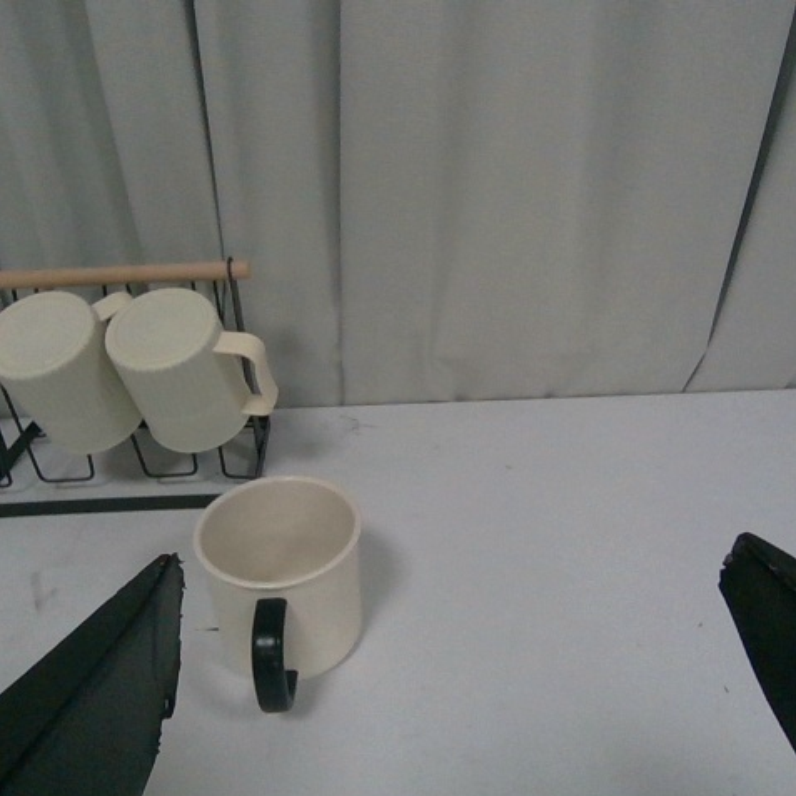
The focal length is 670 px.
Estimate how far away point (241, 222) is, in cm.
52.0
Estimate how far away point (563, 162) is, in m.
0.511
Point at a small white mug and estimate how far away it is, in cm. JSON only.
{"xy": [277, 538], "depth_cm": 43.9}
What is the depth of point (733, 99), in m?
0.483
